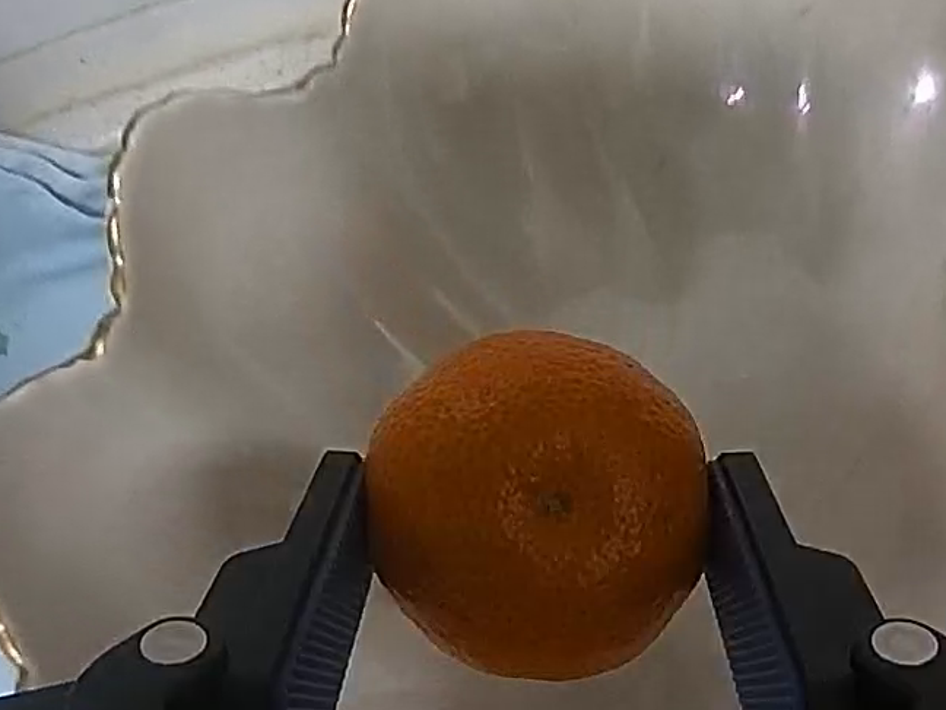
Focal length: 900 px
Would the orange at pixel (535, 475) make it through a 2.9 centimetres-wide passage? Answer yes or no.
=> No.
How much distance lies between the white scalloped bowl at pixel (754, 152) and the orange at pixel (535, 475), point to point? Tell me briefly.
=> Best guess: 11.4 centimetres.
